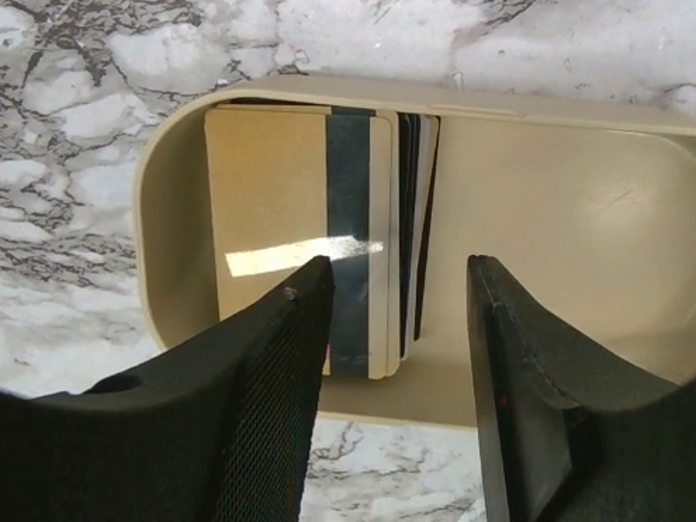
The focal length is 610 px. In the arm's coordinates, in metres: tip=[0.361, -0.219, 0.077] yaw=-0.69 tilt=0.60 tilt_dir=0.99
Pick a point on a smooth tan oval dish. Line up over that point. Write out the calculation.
Smooth tan oval dish: pixel (632, 208)
Where the gripper would land: (412, 218)
Gap right in the image ≈ 0.072 m
Gap up in the image ≈ -0.003 m
Image right, in the arm's axes = (cos(yaw), sin(yaw)) = (cos(-0.69), sin(-0.69)) = (0.771, -0.637)
Image up, in the arm's axes = (-sin(yaw), cos(yaw)) = (0.637, 0.771)
Move = gap right * image right + gap up * image up = 0.072 * (0.771, -0.637) + (-0.003) * (0.637, 0.771) = (0.054, -0.048) m
New position = tip + move = (0.361, -0.219) + (0.054, -0.048) = (0.415, -0.267) m
Length of the move = sqrt(0.054^2 + (-0.048)^2) = 0.072 m
Already lined up (within 0.02 m)? 0.072 >= 0.02, so no
